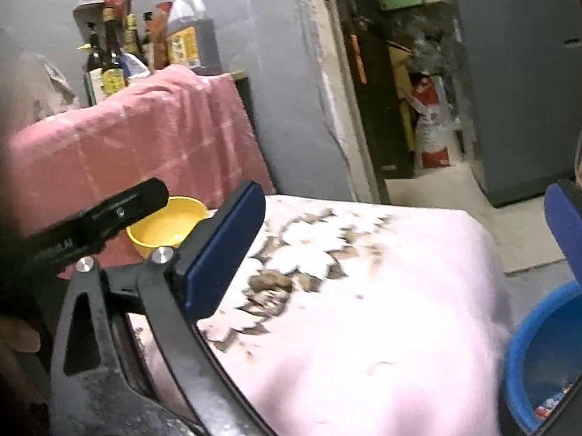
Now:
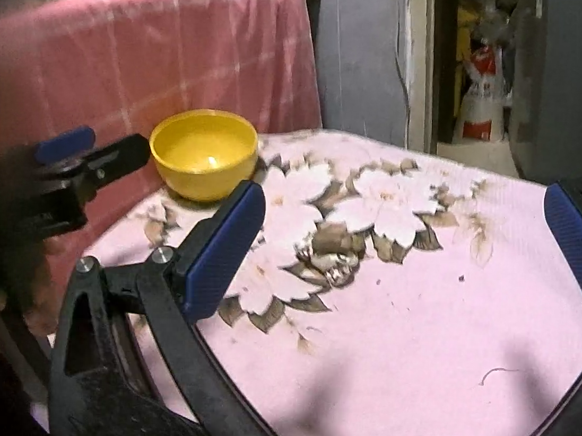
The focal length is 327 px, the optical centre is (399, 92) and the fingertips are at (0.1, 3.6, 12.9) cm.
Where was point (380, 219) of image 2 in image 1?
[302, 261]
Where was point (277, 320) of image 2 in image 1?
[232, 343]
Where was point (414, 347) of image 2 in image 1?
[326, 350]
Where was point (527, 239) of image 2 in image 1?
[416, 259]
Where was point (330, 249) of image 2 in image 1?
[264, 288]
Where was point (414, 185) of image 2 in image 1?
[327, 229]
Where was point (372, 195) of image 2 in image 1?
[296, 243]
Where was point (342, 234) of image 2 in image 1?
[268, 275]
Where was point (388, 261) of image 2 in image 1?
[309, 291]
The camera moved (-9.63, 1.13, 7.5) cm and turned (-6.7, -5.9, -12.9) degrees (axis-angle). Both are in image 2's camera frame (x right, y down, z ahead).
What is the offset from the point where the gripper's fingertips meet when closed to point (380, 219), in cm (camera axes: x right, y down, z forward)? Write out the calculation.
In image 1: (302, 261)
Lens distortion: too large to triangulate
Depth by eye ≈ 29.2 cm
Right of the camera ≈ -1.8 cm
Down from the camera ≈ 12.1 cm
From the fingertips = (right, down, depth) - fingertips = (-1.8, 12.1, 29.2) - (0.1, 3.6, 12.9) = (-1.9, 8.5, 16.3) cm
Is that point where the fingertips would close? no
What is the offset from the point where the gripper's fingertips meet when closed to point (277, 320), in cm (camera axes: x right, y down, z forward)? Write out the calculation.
In image 1: (232, 343)
Lens distortion: too large to triangulate
Depth by eye ≈ 18.3 cm
Right of the camera ≈ -9.0 cm
Down from the camera ≈ 16.7 cm
From the fingertips = (right, down, depth) - fingertips = (-9.0, 16.7, 18.3) - (0.1, 3.6, 12.9) = (-9.1, 13.1, 5.4) cm
Is that point where the fingertips would close? no
